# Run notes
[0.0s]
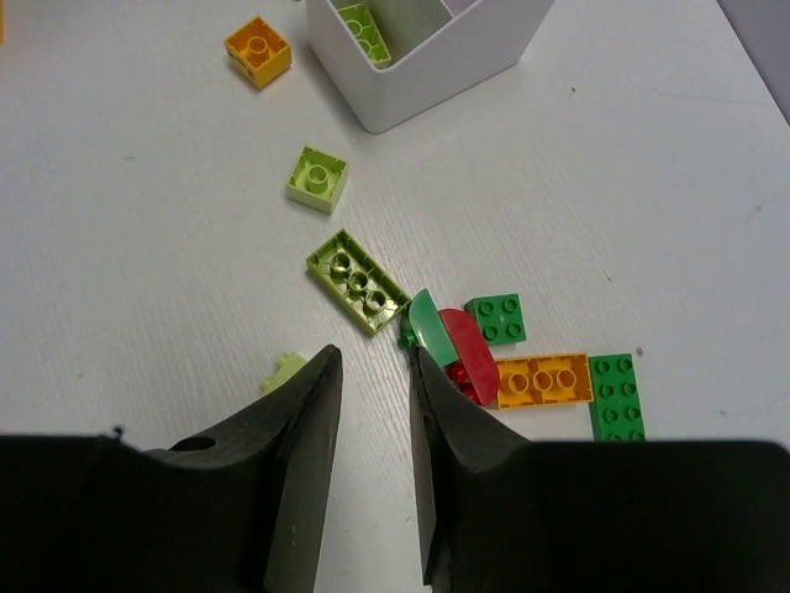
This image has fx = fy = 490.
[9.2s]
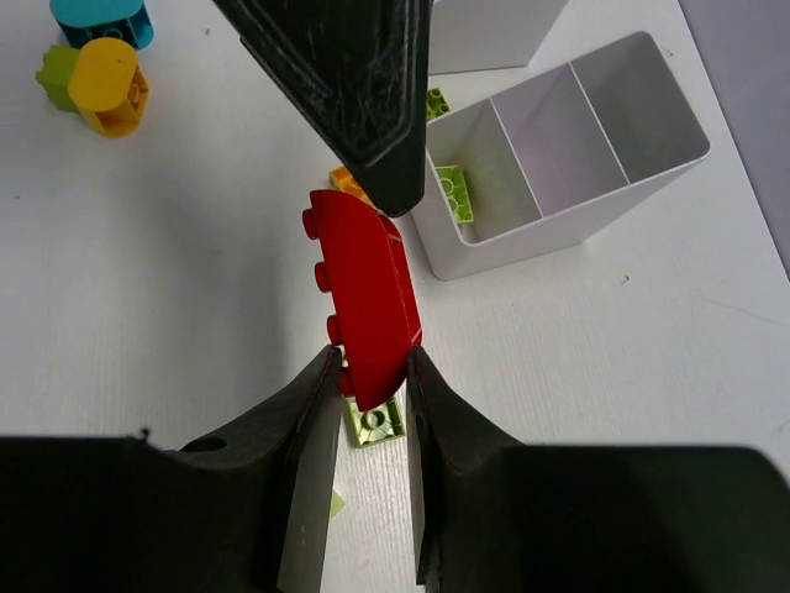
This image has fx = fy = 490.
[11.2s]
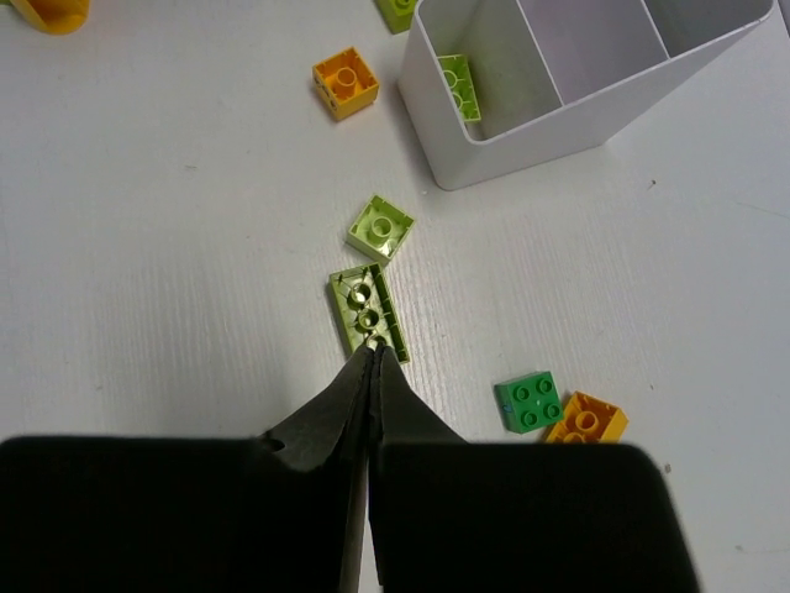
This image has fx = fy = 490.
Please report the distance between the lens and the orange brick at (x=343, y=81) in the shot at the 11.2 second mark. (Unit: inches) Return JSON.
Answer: {"value_in": 12.6}
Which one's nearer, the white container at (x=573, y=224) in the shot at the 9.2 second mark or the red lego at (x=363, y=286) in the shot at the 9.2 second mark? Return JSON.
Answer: {"value": "red lego"}
